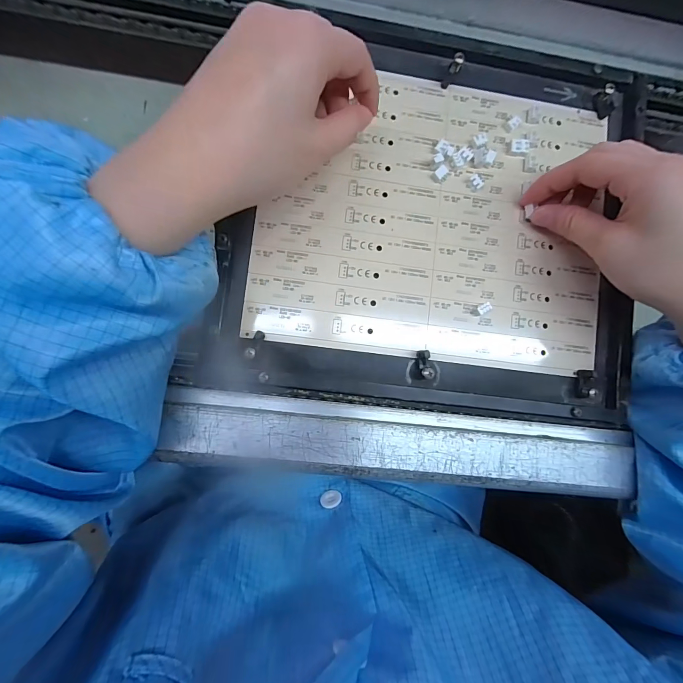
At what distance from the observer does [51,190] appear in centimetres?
13.2

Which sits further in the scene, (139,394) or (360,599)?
(360,599)

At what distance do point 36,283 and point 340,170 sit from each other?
198 millimetres

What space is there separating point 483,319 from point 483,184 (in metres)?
0.10

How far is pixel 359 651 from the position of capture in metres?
0.19

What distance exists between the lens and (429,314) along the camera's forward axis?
25.8 cm

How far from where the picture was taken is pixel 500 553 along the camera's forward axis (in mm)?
273

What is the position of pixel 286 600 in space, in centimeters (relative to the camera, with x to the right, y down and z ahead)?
(-3.8, 17.8, 24.5)

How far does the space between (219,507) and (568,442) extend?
286 mm

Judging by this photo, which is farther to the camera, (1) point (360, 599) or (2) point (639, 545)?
(2) point (639, 545)

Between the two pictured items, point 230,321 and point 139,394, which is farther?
point 230,321

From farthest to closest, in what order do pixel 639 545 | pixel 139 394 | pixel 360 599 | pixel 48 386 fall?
pixel 639 545, pixel 360 599, pixel 139 394, pixel 48 386

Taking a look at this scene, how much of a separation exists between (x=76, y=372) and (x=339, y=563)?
223 mm

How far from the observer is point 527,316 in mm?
265

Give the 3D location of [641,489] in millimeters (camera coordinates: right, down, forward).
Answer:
(207, 102, 245)

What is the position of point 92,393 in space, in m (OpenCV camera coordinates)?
(-0.111, 0.023, 0.159)

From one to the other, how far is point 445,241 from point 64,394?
24.3 cm

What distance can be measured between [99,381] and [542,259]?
29.4 centimetres

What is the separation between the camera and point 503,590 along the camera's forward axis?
0.24 m

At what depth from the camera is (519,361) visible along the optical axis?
10.27 inches

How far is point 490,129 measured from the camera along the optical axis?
0.27 m

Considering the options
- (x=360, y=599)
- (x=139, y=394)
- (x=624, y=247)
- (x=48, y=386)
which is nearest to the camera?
(x=48, y=386)

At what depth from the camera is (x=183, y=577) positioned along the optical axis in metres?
0.22
